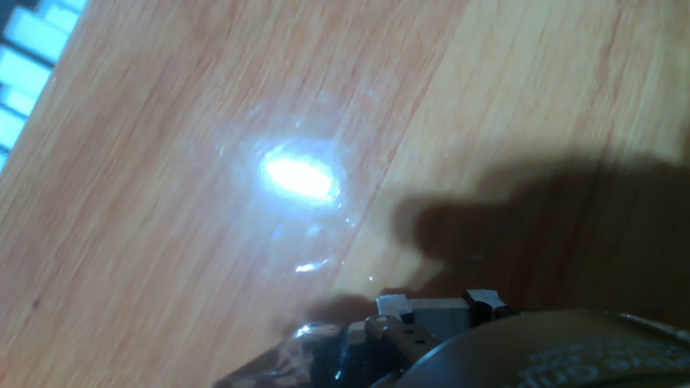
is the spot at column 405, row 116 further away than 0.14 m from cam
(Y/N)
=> Y
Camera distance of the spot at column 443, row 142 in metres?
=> 0.235 m
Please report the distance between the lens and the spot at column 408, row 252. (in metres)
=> 0.235 m
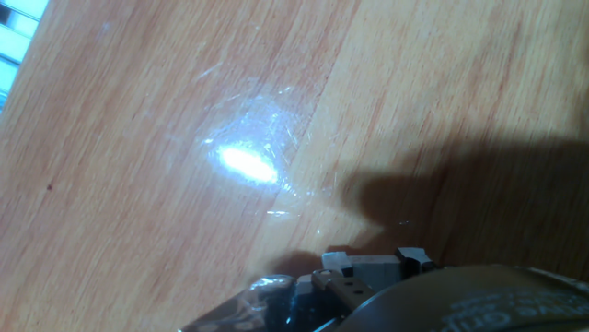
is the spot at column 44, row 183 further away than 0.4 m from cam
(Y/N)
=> N
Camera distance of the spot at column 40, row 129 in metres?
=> 0.240 m
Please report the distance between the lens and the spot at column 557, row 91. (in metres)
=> 0.239 m
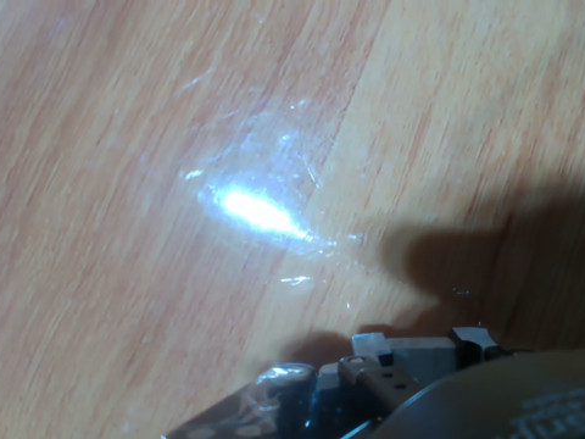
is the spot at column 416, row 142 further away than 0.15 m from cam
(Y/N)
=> Y
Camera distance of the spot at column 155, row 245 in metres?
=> 0.245 m
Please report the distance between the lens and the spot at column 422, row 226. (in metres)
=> 0.237 m
